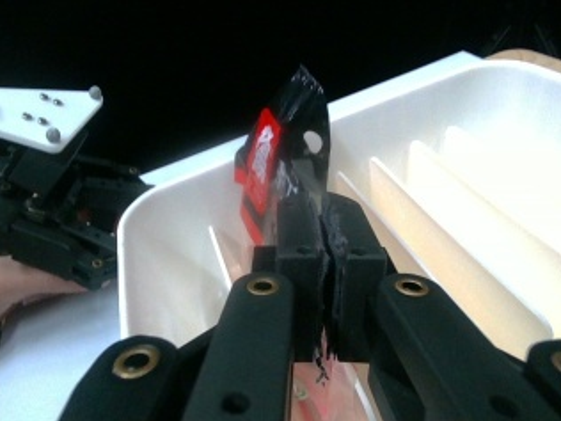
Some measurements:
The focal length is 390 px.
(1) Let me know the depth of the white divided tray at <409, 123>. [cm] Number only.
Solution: 22.4
